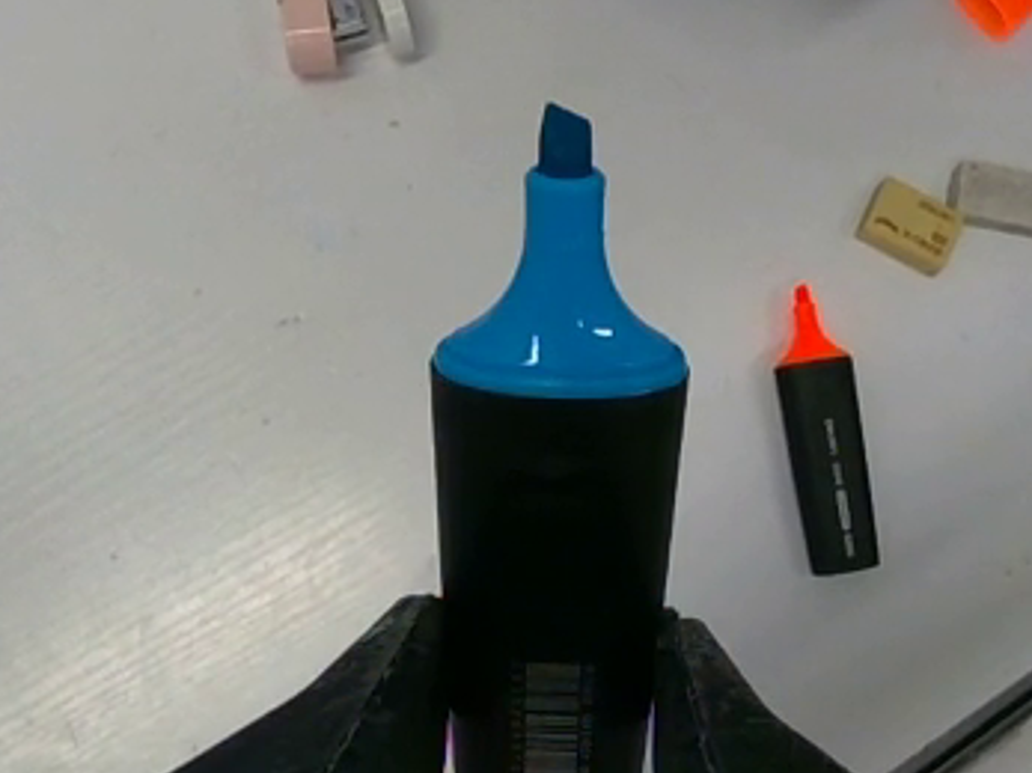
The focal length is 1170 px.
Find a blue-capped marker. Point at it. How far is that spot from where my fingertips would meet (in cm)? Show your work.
Where the fingertips would meet: at (550, 635), depth ≈ 14.9 cm
Blue-capped marker: at (554, 390), depth ≈ 12.1 cm
Ahead = object depth − fingertip depth = 12.1 − 14.9 = -2.8 cm
Right of the fingertips ≈ 0.2 cm
Down from the fingertips ≈ -2.8 cm
Total distance = √(ahead² + right² + down²) = √((-2.8)² + 0.2² + (-2.8)²) = 4.0 cm
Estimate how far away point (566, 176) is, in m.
0.115
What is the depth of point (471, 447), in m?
0.126
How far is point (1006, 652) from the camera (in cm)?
41.4
